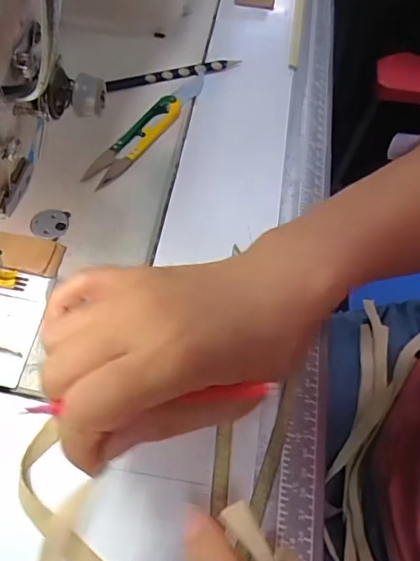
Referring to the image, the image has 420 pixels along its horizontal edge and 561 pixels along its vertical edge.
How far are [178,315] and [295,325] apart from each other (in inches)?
2.07

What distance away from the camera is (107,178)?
340 mm

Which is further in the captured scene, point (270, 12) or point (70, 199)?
point (270, 12)

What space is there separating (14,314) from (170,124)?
7.35 inches

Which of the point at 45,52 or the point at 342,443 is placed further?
the point at 342,443

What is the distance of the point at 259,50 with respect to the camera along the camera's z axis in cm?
43.3

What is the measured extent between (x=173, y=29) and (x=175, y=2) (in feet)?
0.072

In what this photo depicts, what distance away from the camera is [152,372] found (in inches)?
6.93

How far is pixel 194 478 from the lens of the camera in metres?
0.247

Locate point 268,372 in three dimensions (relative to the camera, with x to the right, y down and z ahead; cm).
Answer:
(2.3, 3.7, 20.2)

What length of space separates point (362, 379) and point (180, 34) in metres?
0.349

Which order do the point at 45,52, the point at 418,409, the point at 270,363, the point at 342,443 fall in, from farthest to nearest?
the point at 342,443 > the point at 418,409 > the point at 270,363 > the point at 45,52

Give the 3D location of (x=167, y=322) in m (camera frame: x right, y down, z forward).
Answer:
(-0.017, 0.016, 0.188)

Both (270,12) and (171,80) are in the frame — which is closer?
(171,80)

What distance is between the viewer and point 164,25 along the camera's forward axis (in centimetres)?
42.8

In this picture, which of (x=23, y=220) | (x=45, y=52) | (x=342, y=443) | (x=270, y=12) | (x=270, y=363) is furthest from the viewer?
(x=270, y=12)

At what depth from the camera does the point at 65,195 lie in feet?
1.087

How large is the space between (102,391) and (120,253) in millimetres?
150

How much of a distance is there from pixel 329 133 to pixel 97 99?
25.5 centimetres

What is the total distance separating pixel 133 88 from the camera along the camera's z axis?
398 millimetres

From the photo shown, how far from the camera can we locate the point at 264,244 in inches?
9.66

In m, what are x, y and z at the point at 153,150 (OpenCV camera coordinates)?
(-0.043, -0.096, 0.357)

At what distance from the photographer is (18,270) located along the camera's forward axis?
0.296m
